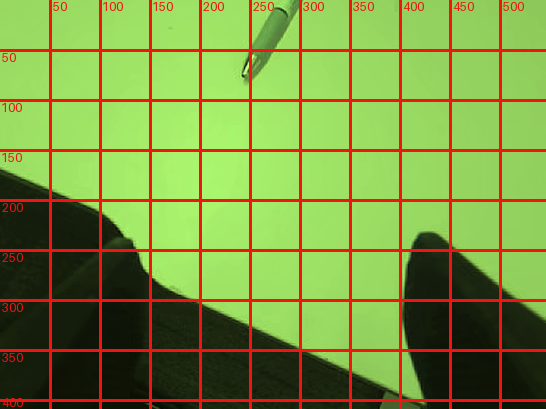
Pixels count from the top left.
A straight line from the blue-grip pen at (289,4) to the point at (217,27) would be 2 inches long.
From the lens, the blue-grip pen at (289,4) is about 15 inches away.
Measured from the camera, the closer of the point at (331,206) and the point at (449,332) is the point at (449,332).
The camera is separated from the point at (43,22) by 15 inches.
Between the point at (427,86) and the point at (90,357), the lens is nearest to the point at (90,357).
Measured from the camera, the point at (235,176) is 13 inches away.
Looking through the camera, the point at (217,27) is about 15 inches away.
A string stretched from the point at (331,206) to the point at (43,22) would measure 9 inches.
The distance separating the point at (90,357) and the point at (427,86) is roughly 12 inches.
